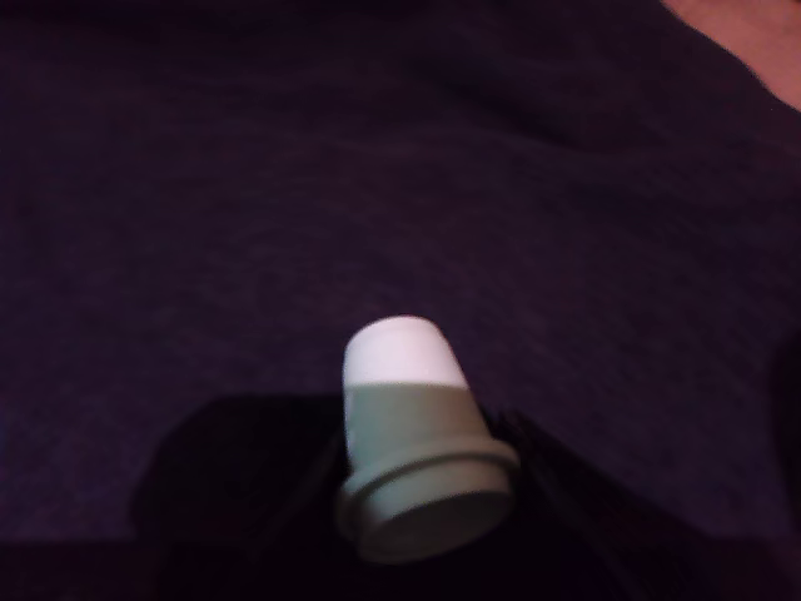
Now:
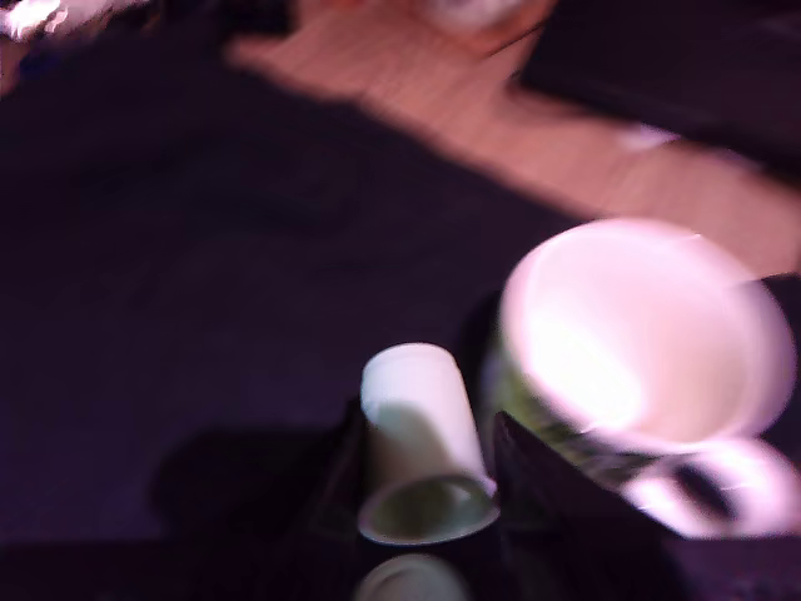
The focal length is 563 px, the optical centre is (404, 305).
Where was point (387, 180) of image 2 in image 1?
[700, 101]
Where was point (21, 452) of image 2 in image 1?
[97, 309]
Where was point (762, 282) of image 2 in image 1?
out of view
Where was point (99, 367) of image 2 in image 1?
[237, 231]
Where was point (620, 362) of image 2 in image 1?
out of view
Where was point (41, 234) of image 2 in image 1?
[222, 50]
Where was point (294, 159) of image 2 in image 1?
[573, 38]
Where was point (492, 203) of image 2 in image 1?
out of view
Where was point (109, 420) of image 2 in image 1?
[226, 304]
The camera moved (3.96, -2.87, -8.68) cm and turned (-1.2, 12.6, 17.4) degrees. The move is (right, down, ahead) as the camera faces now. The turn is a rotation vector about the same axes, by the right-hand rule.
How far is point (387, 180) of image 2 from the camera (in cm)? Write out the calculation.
Match in image 1: (700, 101)
Lens distortion: small
With the camera's turn undone = (700, 101) rotated by (1.2, -12.6, -17.4) degrees = (491, 46)
Disparity in y = 46 - 180 = -134 px
Pixels from centre = 46 - 305 = -259 px
Depth = (focal length * move down - pixels from centre * move ahead) / disparity = (563 * (-2.87) - (-259) * (-8.68)) / (-134) = (-1615.81 - 2248.12) / (-134) = -3863.93 / (-134) = 28.8 cm
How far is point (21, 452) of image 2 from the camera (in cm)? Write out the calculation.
Match in image 1: (97, 309)
Lens distortion: small
With the camera's turn undone = (97, 309) rotated by (1.2, -12.6, -17.4) degrees = (-69, 424)
Disparity in x = -69 - 21 = -90 px
Pixels from centre = -69 - 404 = -473 px
Depth = (focal length * move right - pixels from centre * move ahead) / disparity = (563 * 3.96 - (-473) * (-8.68)) / (-90) = (2229.48 - 4105.64) / (-90) = -1876.16 / (-90) = 20.8 cm
